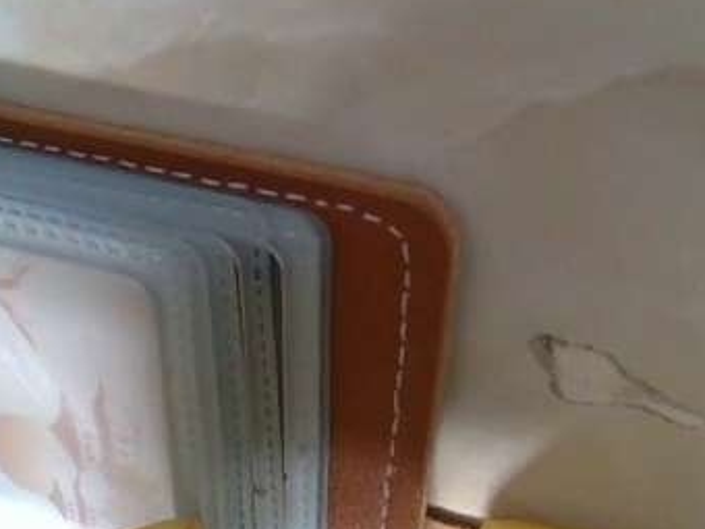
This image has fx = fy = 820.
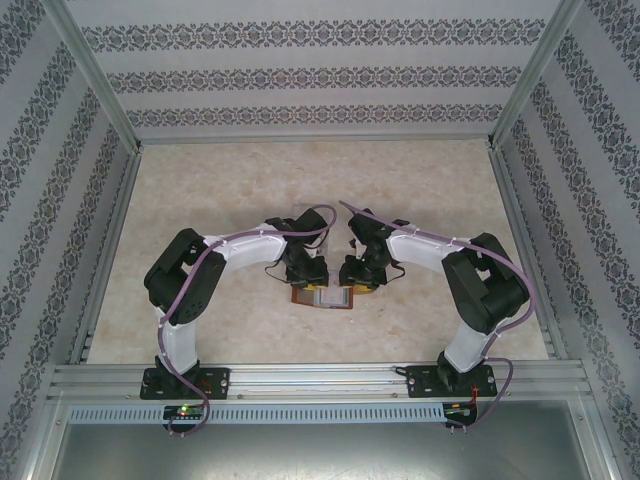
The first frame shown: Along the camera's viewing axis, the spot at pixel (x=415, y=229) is 7.4 cm out.
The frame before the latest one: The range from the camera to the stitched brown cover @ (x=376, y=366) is 8.0 cm.
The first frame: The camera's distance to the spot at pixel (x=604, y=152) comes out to 6.7 cm.
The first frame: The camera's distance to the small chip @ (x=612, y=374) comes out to 7.7 cm.
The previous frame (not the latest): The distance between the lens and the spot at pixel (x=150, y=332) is 7.4 cm.
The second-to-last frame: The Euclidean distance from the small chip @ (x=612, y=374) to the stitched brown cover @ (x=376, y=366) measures 2.2 cm.
